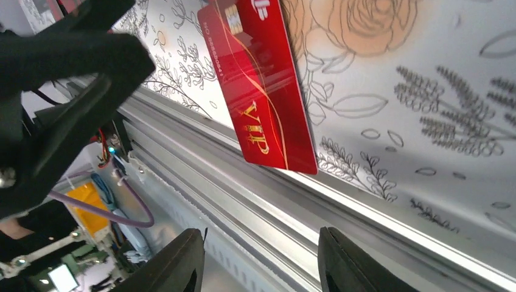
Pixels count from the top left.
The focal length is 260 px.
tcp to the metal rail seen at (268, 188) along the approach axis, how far Around 6.2 cm
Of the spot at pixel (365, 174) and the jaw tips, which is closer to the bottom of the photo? The jaw tips
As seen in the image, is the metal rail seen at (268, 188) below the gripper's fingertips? No
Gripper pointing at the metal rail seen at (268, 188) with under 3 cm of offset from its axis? Yes
